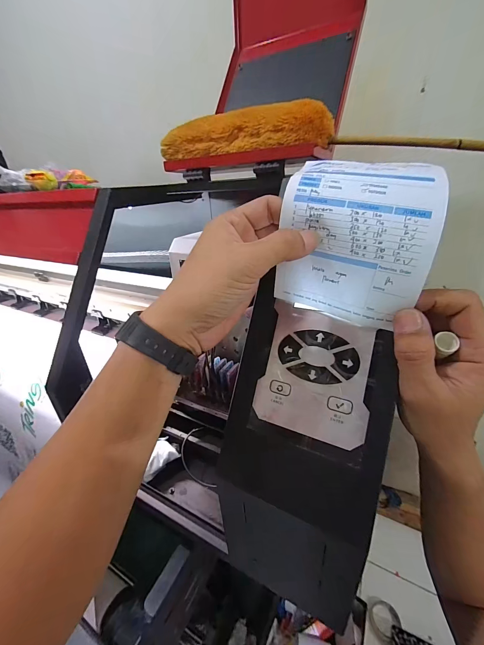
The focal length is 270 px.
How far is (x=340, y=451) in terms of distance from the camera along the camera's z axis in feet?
0.684

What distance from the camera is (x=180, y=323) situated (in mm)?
183

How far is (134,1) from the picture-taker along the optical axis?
0.604m

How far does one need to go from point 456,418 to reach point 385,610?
3.623 ft

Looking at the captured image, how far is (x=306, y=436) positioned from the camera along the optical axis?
0.724 feet

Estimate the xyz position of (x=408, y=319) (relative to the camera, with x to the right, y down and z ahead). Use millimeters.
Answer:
(115, -2, 189)

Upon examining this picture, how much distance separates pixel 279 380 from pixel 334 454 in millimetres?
69

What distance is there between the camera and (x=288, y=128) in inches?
14.17

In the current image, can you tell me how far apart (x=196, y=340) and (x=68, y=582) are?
0.159 metres

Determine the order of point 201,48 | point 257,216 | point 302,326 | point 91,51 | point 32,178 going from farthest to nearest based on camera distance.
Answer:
point 201,48 → point 91,51 → point 32,178 → point 302,326 → point 257,216

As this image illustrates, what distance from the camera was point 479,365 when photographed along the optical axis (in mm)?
181

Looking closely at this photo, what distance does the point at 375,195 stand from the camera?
0.187m

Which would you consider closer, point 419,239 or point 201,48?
point 419,239

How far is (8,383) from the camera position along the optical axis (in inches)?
23.85

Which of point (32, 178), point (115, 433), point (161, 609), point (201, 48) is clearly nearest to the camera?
point (115, 433)

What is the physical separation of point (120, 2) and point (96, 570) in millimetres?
965

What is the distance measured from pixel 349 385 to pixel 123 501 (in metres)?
0.180

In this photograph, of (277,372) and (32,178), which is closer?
(277,372)

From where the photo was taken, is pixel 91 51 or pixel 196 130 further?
pixel 91 51

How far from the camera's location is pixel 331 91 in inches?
19.71

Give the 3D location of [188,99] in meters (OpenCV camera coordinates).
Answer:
(-0.153, -0.632, 0.777)

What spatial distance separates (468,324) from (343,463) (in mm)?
130

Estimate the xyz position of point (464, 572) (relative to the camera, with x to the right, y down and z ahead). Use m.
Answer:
(0.223, 0.251, 0.275)
